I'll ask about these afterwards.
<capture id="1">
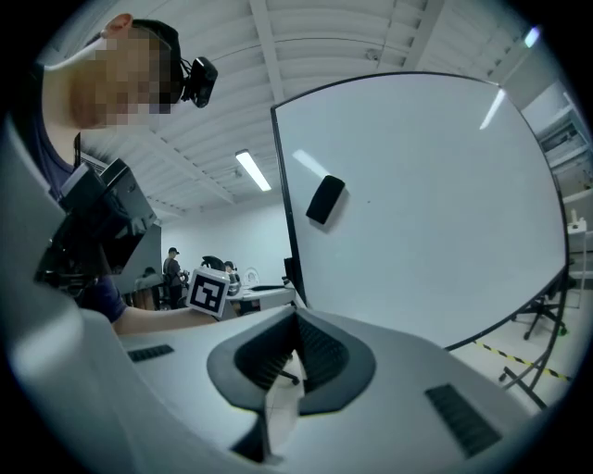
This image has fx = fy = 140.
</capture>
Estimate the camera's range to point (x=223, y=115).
Seen from the camera, point (x=223, y=115) lies at a depth of 131cm.
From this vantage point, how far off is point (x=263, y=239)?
Looking through the camera, point (x=263, y=239) is about 328cm away.
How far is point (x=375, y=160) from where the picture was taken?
The distance between the camera and point (x=375, y=160) comes out to 29cm.
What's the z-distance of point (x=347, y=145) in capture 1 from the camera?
Point (x=347, y=145) in capture 1 appears at a camera distance of 32cm.
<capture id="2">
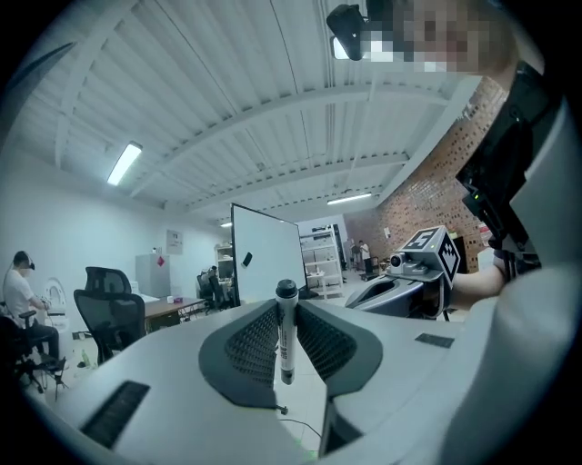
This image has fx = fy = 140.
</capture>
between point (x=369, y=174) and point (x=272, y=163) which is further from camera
As for point (x=369, y=174) and point (x=272, y=163), the farther away is point (x=369, y=174).
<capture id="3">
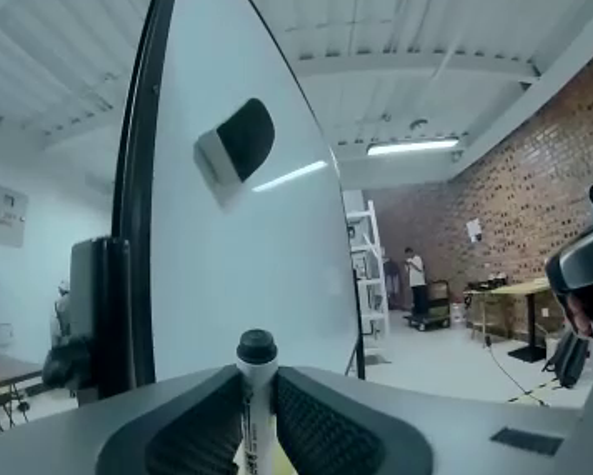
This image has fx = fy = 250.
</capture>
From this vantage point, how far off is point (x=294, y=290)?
The depth of point (x=294, y=290) is 37cm.
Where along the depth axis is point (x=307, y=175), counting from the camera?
Along the camera's viewing axis, point (x=307, y=175) is 59cm out.
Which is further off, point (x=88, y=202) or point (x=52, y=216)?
Between point (x=88, y=202) and point (x=52, y=216), the one lying at greater depth is point (x=88, y=202).
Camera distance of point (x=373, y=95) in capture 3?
The estimated depth of point (x=373, y=95) in capture 3 from the camera is 253cm.
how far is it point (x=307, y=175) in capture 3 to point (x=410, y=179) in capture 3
A straight line from point (x=307, y=175) in capture 3 to point (x=410, y=179) in capture 3 would be 369cm long.
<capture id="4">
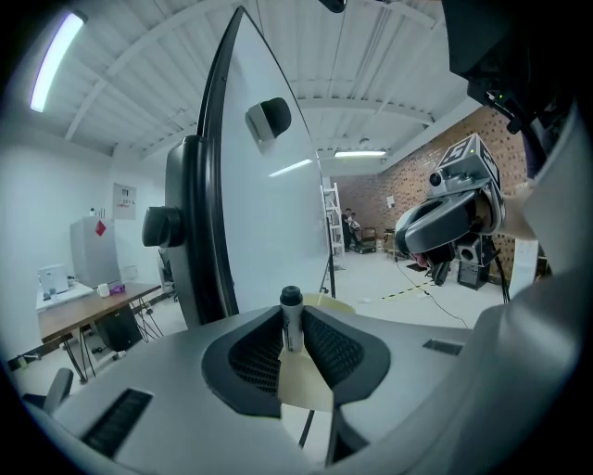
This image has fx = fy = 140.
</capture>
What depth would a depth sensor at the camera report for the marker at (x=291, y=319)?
The marker at (x=291, y=319) has a depth from the camera of 10cm.
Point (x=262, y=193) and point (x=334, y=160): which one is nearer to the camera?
Point (x=262, y=193) and point (x=334, y=160) differ in depth, and the closer of them is point (x=262, y=193).
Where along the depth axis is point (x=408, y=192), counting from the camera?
The camera sees point (x=408, y=192) at a depth of 272cm.
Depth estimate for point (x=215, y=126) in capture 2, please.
Looking through the camera, point (x=215, y=126) in capture 2 is about 138cm away.
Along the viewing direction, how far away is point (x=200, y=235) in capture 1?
From where the picture was taken, point (x=200, y=235) in capture 1 is about 343cm away.
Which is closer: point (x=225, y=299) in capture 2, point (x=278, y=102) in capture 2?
Checking point (x=225, y=299) in capture 2 against point (x=278, y=102) in capture 2, the one with less depth is point (x=278, y=102) in capture 2.
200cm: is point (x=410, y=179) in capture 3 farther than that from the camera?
yes
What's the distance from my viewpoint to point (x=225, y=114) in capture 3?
Seen from the camera, point (x=225, y=114) in capture 3 lies at a depth of 24cm.
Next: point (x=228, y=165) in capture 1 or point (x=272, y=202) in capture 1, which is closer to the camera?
The nearer to the camera, of point (x=228, y=165) in capture 1 and point (x=272, y=202) in capture 1, is point (x=228, y=165) in capture 1.
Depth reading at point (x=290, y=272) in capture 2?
Seen from the camera, point (x=290, y=272) in capture 2 lies at a depth of 158cm.
